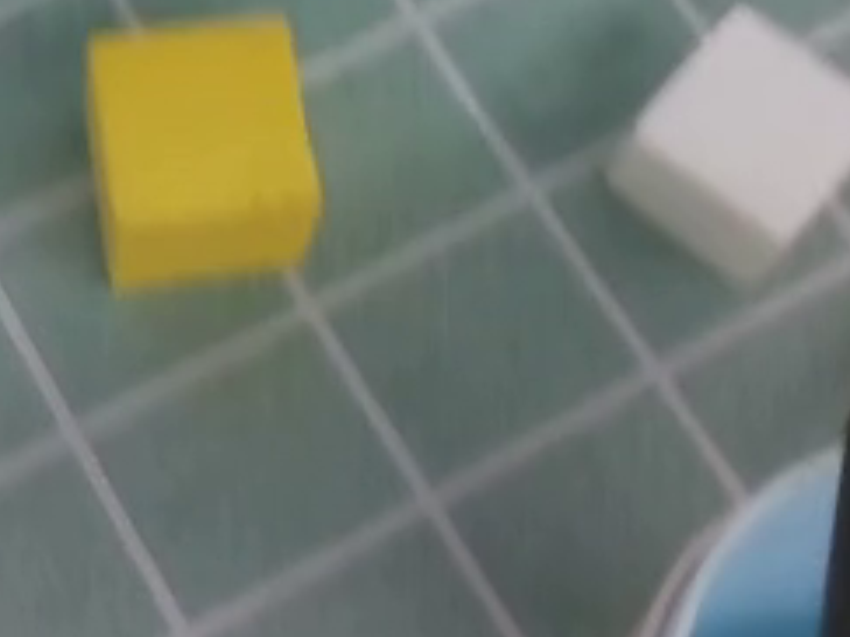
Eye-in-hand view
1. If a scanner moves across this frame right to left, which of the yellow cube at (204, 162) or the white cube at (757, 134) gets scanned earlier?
the white cube
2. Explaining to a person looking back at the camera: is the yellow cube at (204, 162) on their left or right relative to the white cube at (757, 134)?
right
